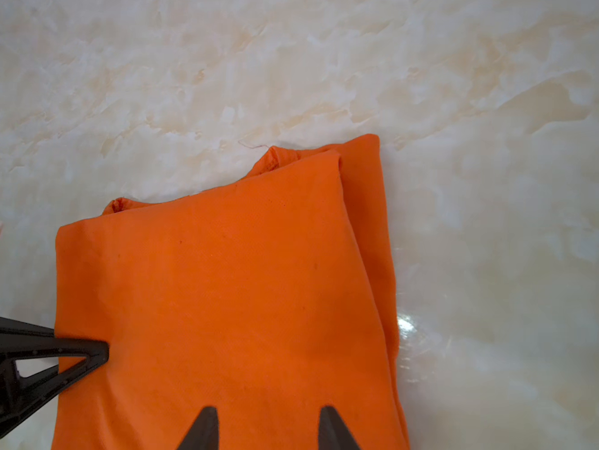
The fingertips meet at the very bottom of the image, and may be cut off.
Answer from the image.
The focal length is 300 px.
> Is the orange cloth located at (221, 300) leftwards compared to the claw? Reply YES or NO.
YES
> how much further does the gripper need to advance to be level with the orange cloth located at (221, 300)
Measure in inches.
4.3 in
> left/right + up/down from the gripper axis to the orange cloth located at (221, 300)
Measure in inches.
1.4 in to the left, 1.1 in down
